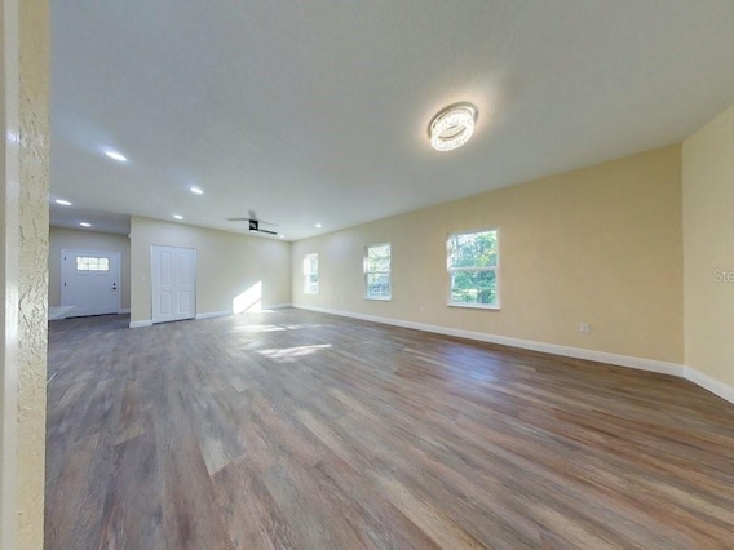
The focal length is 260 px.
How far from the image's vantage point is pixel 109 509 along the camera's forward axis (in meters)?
1.28

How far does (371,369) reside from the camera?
2.95 m

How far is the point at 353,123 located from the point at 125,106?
1.79m

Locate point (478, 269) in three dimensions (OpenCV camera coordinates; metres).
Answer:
(1.84, -0.10, 4.13)

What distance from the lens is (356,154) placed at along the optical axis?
9.23 ft

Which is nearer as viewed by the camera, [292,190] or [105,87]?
[105,87]

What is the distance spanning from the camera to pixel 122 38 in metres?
1.56

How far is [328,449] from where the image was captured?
1.63m

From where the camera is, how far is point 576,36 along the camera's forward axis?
147 centimetres

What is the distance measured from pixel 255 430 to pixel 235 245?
6.34 metres

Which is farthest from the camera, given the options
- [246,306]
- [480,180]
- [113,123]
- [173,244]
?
[246,306]

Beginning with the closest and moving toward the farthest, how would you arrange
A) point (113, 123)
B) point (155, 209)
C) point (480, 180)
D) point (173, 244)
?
point (113, 123) < point (480, 180) < point (155, 209) < point (173, 244)

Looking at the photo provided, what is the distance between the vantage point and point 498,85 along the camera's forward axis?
1827mm

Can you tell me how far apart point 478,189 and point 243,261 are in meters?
6.29

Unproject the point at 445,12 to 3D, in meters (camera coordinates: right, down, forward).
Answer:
(0.43, -1.43, 1.39)

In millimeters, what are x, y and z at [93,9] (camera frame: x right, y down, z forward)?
(-1431, -1399, 1415)

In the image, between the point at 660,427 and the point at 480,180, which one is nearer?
the point at 660,427

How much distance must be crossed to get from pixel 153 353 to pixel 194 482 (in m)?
3.11

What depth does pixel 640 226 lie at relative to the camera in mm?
2785

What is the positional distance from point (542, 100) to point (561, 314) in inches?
104

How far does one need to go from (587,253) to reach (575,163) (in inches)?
44.0

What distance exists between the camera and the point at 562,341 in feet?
10.8

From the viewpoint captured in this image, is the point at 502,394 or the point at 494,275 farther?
the point at 494,275
